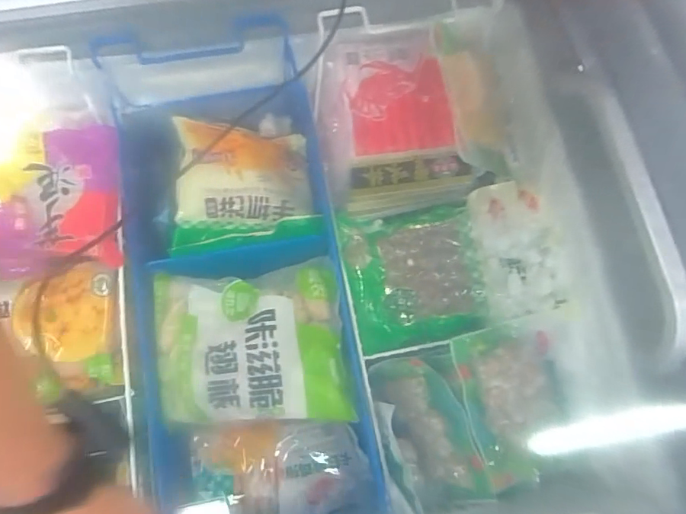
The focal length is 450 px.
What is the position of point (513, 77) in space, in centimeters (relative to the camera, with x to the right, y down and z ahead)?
(22.9, -24.2, 64.2)

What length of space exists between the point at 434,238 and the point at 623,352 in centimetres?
25.5

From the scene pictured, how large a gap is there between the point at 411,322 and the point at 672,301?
0.935 feet

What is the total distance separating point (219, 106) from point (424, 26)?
31.2 centimetres

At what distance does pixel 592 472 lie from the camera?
536mm

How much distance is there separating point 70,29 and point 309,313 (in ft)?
1.508

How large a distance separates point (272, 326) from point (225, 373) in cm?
8.2

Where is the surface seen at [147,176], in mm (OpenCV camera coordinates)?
(-315, -128, 705)

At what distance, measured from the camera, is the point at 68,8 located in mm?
533

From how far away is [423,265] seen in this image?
2.054ft

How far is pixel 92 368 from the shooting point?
0.551 metres

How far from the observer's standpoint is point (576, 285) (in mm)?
578

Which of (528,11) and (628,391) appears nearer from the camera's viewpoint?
(628,391)

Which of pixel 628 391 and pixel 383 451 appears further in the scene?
pixel 383 451

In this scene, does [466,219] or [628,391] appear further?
[466,219]

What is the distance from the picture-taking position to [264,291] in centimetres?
60.3

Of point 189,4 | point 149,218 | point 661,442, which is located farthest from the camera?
point 149,218

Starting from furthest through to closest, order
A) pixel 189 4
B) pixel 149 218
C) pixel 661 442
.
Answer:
1. pixel 149 218
2. pixel 189 4
3. pixel 661 442

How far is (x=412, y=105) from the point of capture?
1.973 feet

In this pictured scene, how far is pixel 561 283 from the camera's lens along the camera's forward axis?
60.1 centimetres

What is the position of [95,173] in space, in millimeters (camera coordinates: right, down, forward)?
(-327, -109, 574)

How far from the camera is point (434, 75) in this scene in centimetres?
59.9

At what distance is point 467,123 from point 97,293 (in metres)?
0.530
